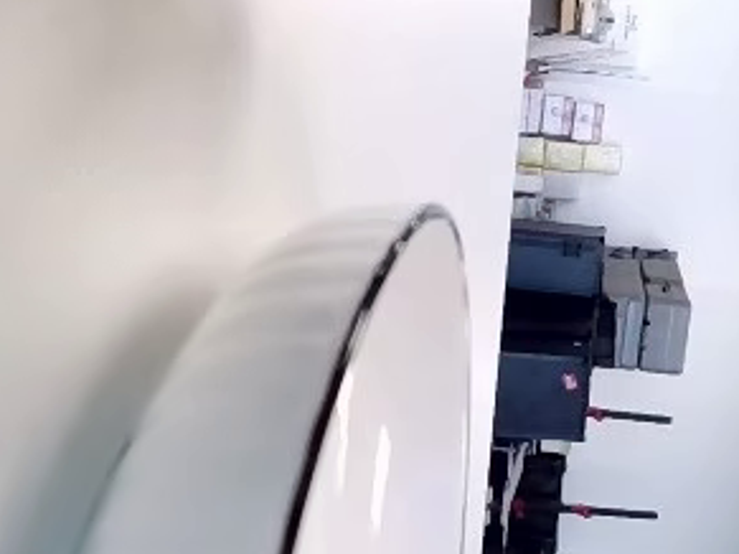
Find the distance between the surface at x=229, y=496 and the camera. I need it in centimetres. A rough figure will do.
10 cm
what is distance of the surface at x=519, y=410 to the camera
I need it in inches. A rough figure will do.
174 in
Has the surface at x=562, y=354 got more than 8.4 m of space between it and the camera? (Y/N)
N
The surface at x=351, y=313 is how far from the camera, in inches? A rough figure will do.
5 in
